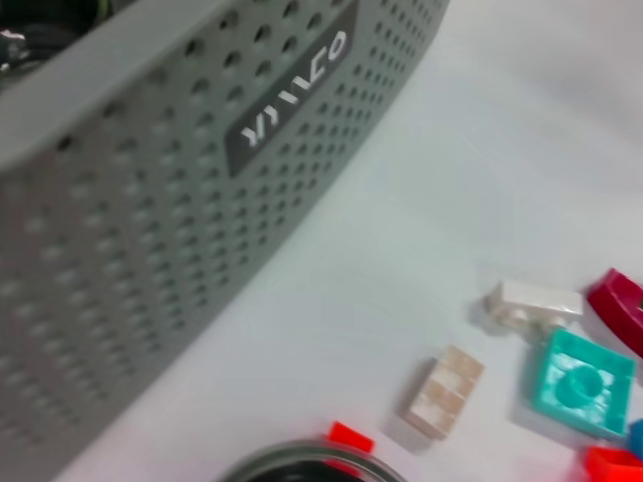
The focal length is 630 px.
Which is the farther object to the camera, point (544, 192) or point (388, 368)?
point (544, 192)

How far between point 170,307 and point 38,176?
88mm

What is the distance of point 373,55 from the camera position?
21.7 centimetres

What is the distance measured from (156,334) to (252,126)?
0.074 metres

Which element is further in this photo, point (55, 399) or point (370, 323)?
point (370, 323)

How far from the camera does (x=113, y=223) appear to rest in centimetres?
13.4

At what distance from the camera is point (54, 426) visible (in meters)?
0.174

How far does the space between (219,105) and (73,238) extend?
0.043m

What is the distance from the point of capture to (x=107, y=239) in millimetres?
136

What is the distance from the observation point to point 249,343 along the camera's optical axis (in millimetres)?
245

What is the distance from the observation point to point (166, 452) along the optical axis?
22.3cm

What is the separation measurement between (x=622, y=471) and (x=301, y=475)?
11.4 cm

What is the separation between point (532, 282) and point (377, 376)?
0.267 feet

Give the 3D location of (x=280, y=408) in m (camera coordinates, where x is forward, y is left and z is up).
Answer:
(0.235, 0.015, -0.062)

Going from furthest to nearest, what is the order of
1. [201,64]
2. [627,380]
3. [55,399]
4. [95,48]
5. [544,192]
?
[544,192] > [627,380] > [55,399] > [201,64] > [95,48]

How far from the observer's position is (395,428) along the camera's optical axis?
23.6 cm

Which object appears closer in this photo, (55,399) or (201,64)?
(201,64)

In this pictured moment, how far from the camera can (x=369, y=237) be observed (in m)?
0.274

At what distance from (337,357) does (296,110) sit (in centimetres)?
10.6

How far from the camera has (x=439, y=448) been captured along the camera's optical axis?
0.769 ft

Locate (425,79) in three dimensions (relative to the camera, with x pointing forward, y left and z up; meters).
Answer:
(0.323, -0.053, 0.082)

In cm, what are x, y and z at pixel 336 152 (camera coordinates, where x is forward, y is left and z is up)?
(24.3, -0.6, 3.4)

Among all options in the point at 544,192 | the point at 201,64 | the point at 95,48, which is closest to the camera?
the point at 95,48
